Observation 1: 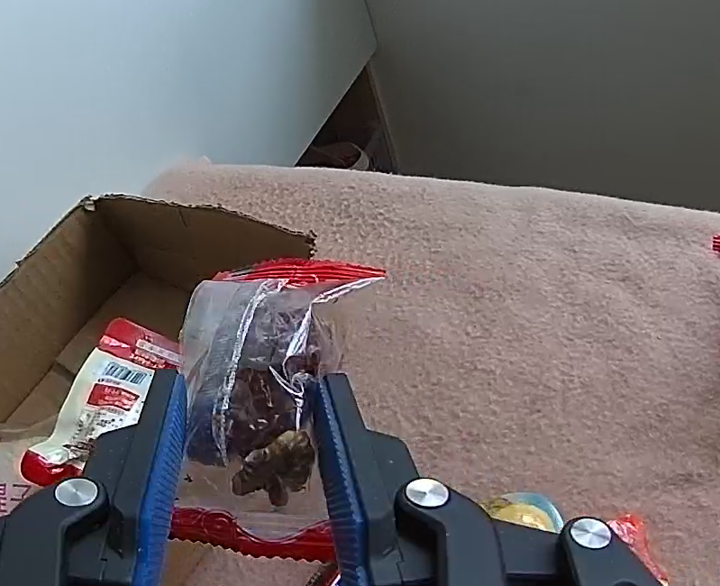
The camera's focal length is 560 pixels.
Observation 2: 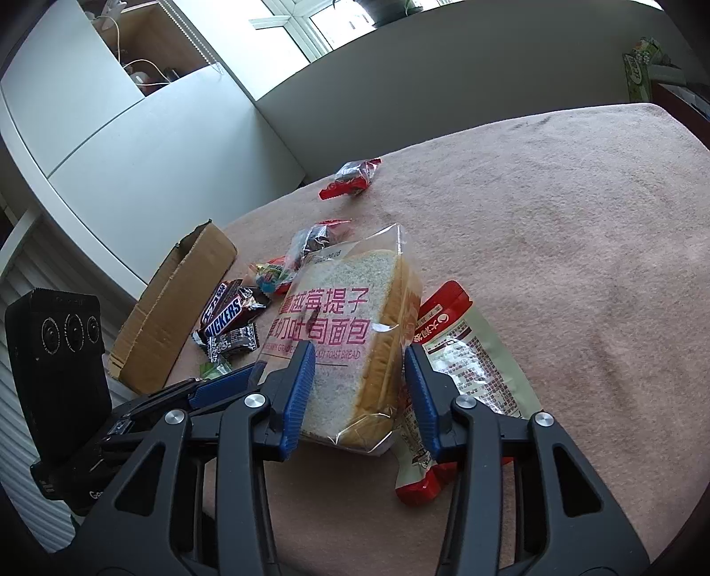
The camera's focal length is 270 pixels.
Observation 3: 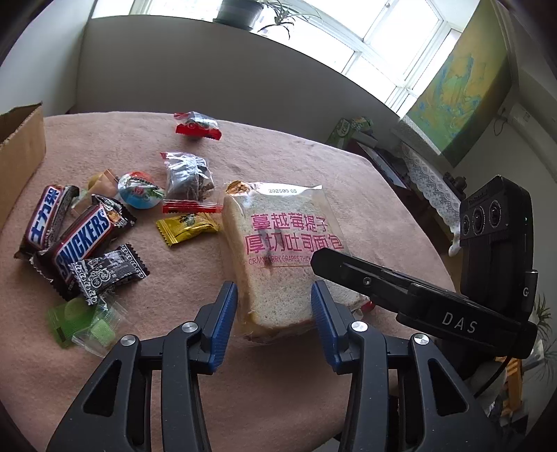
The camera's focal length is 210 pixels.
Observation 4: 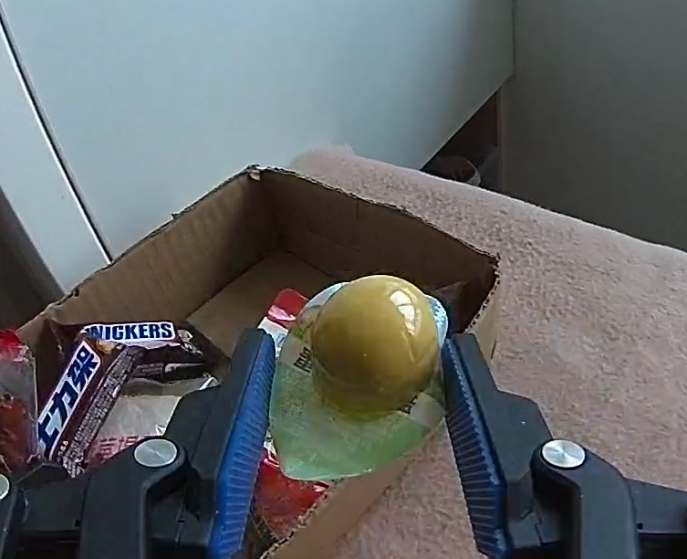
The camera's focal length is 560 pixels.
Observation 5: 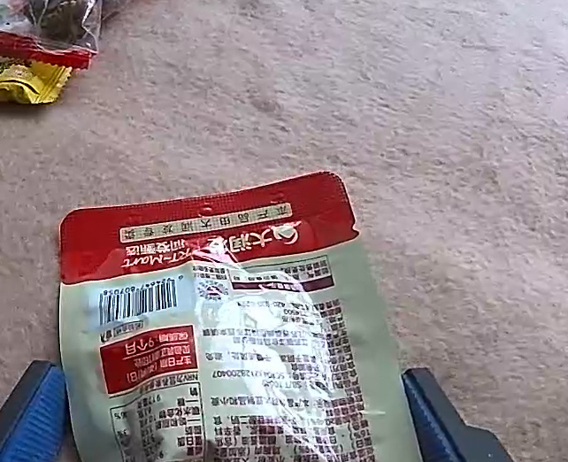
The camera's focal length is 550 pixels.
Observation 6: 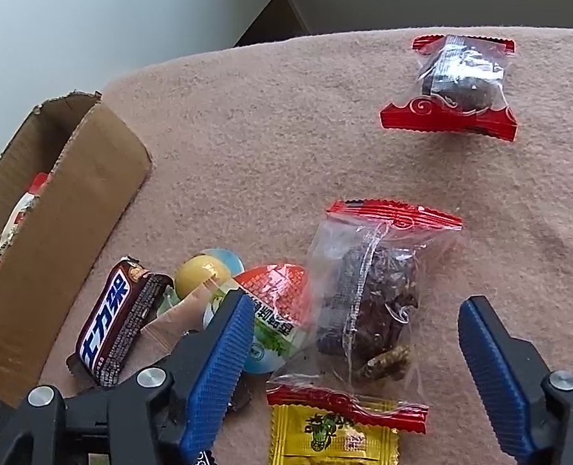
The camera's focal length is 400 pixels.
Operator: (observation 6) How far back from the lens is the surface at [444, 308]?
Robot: 131 mm
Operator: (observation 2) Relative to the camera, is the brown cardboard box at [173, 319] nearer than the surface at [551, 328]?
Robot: Nope
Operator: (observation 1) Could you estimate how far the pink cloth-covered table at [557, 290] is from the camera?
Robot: 248 mm
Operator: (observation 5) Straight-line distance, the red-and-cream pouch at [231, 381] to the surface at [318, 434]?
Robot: 20 mm
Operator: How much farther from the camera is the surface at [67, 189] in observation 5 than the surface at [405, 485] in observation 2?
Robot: 57 mm
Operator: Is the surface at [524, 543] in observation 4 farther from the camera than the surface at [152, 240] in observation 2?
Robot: Nope
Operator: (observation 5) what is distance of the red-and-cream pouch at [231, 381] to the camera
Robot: 106 mm
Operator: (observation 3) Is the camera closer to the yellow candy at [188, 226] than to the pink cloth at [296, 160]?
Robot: Yep
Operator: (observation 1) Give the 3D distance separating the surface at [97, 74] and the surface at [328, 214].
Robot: 199 mm
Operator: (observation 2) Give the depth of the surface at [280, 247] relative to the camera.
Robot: 306 mm
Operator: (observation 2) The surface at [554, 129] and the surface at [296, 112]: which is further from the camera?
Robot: The surface at [296, 112]
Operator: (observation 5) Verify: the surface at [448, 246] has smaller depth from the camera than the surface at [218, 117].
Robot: Yep
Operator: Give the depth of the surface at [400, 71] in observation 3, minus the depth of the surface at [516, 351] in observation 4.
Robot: 1085 mm
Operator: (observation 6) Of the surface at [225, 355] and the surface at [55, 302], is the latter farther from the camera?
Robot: Yep
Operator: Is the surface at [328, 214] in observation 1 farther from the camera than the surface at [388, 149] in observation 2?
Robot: Nope
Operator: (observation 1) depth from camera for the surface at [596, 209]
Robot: 272 mm
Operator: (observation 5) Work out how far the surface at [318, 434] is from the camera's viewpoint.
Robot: 102 mm
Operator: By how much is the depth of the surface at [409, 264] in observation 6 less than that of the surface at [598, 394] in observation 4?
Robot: 121 mm
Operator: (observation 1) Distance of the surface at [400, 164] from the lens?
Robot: 882 mm
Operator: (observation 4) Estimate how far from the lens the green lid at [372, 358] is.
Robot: 105 mm
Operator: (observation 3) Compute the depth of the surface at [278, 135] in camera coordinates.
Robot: 354 mm
